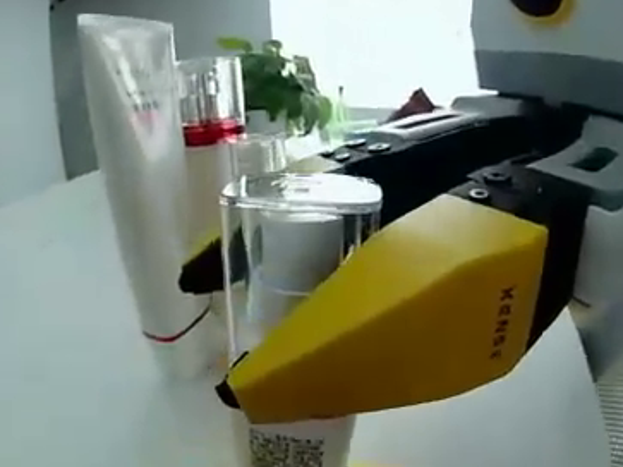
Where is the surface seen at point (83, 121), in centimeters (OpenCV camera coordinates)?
(-205.1, -115.2, 280.1)

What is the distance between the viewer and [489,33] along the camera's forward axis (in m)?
0.110

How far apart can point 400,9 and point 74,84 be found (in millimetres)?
2839

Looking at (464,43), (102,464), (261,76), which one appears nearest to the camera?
(102,464)

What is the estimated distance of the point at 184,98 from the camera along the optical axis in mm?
171

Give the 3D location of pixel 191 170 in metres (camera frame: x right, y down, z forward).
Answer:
(-0.060, -0.033, 0.176)

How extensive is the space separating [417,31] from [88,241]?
2.276m

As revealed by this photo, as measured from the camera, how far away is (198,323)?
0.181m

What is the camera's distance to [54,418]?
0.465 ft

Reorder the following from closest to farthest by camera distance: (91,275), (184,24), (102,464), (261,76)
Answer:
(102,464) → (91,275) → (261,76) → (184,24)

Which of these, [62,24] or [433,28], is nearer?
[433,28]

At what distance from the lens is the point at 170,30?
154 mm

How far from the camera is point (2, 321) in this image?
8.93 inches

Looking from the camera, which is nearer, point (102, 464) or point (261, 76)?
point (102, 464)

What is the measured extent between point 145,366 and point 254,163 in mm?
133

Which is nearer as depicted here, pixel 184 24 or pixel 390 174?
pixel 390 174

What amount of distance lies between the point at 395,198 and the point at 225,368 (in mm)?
145

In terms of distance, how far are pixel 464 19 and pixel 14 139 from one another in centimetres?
310.2

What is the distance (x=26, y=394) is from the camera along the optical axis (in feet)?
0.509

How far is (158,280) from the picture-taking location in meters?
0.155

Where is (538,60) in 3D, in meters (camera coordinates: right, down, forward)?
(0.077, -0.063, 0.097)

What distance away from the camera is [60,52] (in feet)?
8.492

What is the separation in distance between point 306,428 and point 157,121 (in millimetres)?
137
